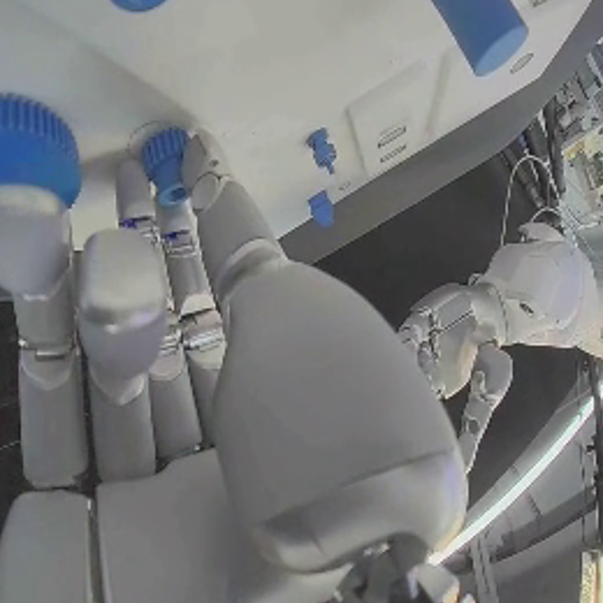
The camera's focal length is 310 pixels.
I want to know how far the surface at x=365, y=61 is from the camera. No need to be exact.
About 12 cm.
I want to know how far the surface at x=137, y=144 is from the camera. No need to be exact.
About 11 cm.
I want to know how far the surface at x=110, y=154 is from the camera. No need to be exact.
About 10 cm.
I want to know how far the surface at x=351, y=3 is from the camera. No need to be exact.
About 8 cm.
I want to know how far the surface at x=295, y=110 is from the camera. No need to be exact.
About 14 cm.
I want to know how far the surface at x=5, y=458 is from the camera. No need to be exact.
About 41 cm.
